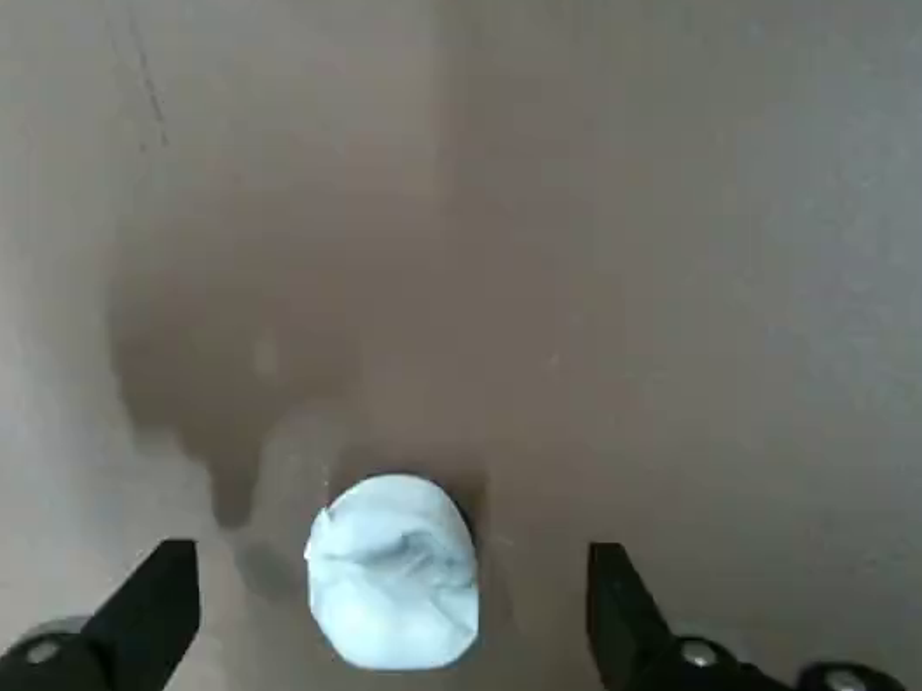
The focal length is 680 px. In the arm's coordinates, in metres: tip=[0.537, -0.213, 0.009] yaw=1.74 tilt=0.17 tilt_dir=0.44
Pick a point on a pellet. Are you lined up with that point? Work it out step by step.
Pellet: pixel (390, 597)
Spot straight below the gripper: (396, 555)
Error right in the picture ~ -0.002 m
Error up in the picture ~ -0.004 m
Picture right, in the arm's axes = (cos(yaw), sin(yaw)) = (cos(1.74), sin(1.74)) = (-0.168, 0.986)
Picture up, in the arm's axes = (-sin(yaw), cos(yaw)) = (-0.986, -0.168)
Move = error right * picture right + error up * picture up = -0.002 * (-0.168, 0.986) + (-0.004) * (-0.986, -0.168) = (0.004, -0.001) m
Goal = tip + move = (0.537, -0.213) + (0.004, -0.001) = (0.541, -0.214) m
Distance to move = sqrt(0.004**2 + (-0.001)**2) = 0.004 m
Lined up (within 0.02 m)? 0.004 < 0.02, so yes
